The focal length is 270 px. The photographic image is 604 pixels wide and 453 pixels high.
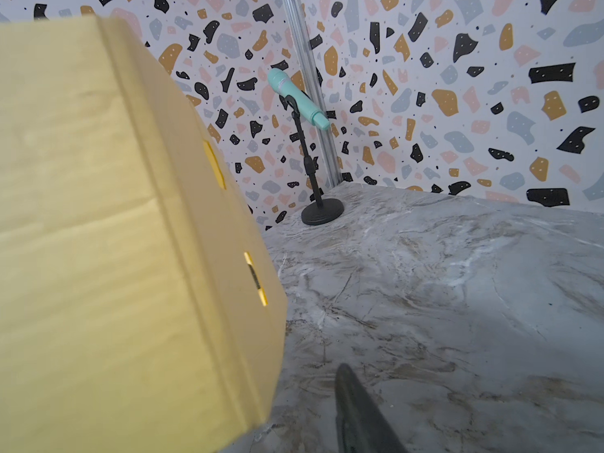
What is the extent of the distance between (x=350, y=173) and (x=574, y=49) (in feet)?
1.735

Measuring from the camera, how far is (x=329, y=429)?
30.0 cm

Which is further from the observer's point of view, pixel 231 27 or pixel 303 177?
pixel 303 177

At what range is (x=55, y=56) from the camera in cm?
5.2

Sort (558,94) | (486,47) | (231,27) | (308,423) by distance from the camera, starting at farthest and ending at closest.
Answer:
(231,27) > (486,47) > (558,94) > (308,423)

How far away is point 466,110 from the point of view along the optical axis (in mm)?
563

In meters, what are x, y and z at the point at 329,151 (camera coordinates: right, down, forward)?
(0.083, -0.227, 0.895)

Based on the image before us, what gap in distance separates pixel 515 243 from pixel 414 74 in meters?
0.369

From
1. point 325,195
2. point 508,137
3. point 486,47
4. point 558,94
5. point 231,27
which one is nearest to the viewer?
point 558,94

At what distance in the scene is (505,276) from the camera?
40.7 cm

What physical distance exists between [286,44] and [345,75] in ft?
0.633

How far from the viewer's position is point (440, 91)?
22.89 inches

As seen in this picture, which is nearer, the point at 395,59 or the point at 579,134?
the point at 579,134

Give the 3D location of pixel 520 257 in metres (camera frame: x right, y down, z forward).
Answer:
(0.314, 0.042, 0.428)

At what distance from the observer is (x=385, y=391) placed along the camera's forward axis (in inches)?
12.57

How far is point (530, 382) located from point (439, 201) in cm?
39.1

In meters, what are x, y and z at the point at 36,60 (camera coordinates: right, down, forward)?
(-0.054, -0.032, 0.051)

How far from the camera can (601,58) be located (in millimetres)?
410

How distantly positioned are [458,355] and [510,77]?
1.439 feet

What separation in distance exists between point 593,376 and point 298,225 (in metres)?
0.541

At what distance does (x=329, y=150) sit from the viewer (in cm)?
89.3

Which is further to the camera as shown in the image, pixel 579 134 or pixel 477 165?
pixel 477 165

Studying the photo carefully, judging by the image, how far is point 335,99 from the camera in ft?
2.622
